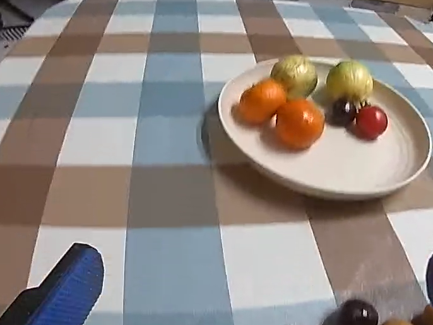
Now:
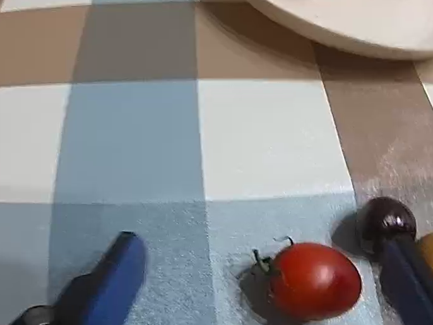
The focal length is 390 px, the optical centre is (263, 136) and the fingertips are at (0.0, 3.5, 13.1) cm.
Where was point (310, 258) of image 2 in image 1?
out of view
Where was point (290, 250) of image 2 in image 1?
out of view
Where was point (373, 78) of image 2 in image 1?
[348, 214]
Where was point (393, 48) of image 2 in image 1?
[362, 193]
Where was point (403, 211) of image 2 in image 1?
[369, 307]
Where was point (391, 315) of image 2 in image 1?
out of view
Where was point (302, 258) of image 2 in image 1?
out of view
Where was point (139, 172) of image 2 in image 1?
[183, 292]
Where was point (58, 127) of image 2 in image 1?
[122, 261]
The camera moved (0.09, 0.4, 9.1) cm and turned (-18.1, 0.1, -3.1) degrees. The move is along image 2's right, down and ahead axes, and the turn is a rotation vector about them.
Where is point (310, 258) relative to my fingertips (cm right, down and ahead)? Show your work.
Same point in image 1: out of view, so can't triangulate
Depth by eye ≈ 14.1 cm
Right of the camera ≈ 1.8 cm
Down from the camera ≈ 4.6 cm
Offset = (right, down, depth) - fingertips = (1.8, 4.6, 14.1) - (0.0, 3.5, 13.1) = (1.8, 1.1, 1.0) cm
Is that point where the fingertips would close? maybe
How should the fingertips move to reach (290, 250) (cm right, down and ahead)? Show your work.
Same point in image 1: out of view, so can't triangulate
Depth by eye ≈ 14.5 cm
Right of the camera ≈ 1.0 cm
Down from the camera ≈ 4.4 cm
Offset = (right, down, depth) - fingertips = (1.0, 4.4, 14.5) - (0.0, 3.5, 13.1) = (1.0, 0.9, 1.4) cm
Is that point where the fingertips would close? maybe
